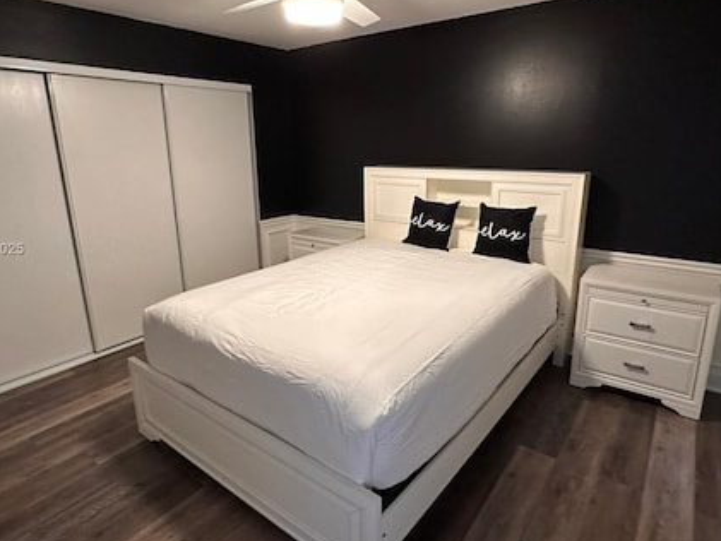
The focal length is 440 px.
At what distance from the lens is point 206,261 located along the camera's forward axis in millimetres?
3820

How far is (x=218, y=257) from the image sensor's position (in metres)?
3.92

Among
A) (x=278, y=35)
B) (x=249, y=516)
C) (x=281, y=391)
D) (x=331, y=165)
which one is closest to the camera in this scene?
(x=281, y=391)

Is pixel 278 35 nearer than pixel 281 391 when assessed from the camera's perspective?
No

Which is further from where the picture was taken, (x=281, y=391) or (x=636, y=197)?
(x=636, y=197)

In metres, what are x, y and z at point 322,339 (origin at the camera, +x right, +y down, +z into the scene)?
(-0.15, 0.26, 1.73)

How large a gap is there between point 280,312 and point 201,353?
370 mm

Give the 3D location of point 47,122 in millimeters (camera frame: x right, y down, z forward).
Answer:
(-1967, -935, 2696)

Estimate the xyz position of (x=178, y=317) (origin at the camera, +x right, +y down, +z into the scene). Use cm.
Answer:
(-81, 21, 197)

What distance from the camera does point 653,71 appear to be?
2.57 metres

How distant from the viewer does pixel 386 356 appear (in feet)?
5.27

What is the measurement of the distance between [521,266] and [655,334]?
2.53ft

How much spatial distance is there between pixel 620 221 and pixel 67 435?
11.3 ft

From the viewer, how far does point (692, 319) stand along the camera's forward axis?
7.67 ft

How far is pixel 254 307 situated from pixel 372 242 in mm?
1604

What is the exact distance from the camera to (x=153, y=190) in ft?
10.9

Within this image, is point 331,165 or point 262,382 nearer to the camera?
point 262,382

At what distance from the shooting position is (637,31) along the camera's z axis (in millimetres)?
2571

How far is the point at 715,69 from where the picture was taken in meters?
2.42

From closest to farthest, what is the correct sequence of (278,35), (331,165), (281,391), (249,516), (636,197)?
1. (281,391)
2. (249,516)
3. (636,197)
4. (278,35)
5. (331,165)

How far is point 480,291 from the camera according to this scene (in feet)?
7.39

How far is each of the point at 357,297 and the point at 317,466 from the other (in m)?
0.89

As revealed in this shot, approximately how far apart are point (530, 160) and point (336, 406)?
2439mm
